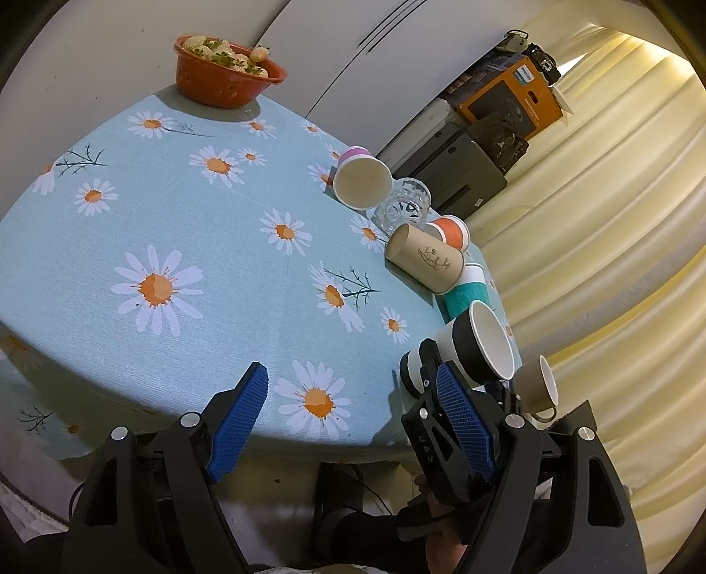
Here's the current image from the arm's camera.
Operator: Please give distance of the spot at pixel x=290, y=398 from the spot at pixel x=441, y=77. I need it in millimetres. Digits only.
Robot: 1696
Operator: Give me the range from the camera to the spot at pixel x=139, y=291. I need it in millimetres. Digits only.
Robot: 131
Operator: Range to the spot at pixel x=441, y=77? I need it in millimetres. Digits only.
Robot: 1115
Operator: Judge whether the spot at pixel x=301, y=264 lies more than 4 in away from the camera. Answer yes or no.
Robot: yes
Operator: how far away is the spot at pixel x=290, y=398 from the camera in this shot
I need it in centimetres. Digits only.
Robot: 16.7
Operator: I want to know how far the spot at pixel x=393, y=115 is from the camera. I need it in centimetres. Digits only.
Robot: 133.3
